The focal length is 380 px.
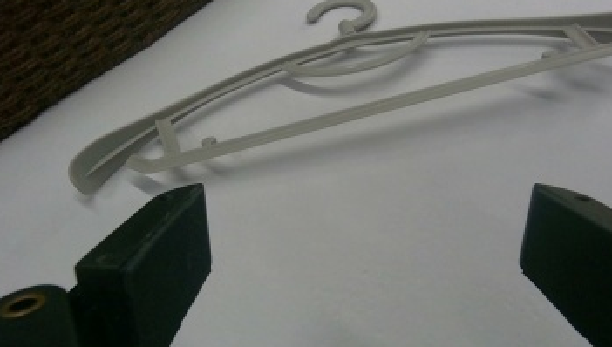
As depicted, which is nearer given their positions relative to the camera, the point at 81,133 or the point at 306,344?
the point at 306,344

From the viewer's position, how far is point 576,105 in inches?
9.46

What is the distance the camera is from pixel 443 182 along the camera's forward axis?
0.225 meters

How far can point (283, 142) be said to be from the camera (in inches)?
10.69

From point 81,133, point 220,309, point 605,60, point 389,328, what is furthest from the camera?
point 81,133

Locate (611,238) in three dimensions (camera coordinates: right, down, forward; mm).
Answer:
(59, 12, 69)

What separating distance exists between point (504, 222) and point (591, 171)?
6.3 cm

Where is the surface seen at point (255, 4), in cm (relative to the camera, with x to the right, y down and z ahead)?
(-5.1, -17.4, 39.9)

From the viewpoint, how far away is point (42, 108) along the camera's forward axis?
1.130 feet

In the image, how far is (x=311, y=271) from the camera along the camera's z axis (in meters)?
0.208

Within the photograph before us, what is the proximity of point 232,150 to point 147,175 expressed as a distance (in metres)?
0.068

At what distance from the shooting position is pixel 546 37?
0.935 ft

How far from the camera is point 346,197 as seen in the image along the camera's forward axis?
23.3cm

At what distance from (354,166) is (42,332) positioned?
0.204 metres

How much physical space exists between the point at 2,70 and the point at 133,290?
0.339 meters

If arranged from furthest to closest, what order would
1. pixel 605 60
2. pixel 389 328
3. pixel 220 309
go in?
pixel 605 60 → pixel 220 309 → pixel 389 328

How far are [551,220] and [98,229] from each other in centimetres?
26.0

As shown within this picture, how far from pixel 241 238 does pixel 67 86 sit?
0.788ft

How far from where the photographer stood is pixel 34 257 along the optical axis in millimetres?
252

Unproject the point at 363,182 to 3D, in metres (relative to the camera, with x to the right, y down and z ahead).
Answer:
(0.036, 0.006, 0.236)

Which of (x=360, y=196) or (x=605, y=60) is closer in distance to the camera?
(x=360, y=196)

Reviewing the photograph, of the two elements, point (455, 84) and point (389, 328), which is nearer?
point (389, 328)

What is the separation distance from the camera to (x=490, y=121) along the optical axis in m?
0.246
